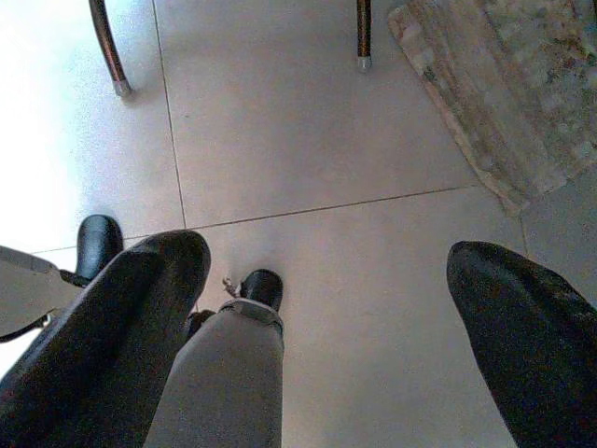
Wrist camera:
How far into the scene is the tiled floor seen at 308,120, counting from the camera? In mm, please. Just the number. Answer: 615
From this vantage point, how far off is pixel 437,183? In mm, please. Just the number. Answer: 632
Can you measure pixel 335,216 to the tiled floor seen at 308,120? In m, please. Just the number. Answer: 0.161
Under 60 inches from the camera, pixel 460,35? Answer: yes
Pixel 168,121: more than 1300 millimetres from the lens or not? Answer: no
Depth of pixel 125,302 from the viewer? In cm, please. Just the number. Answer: 6.3
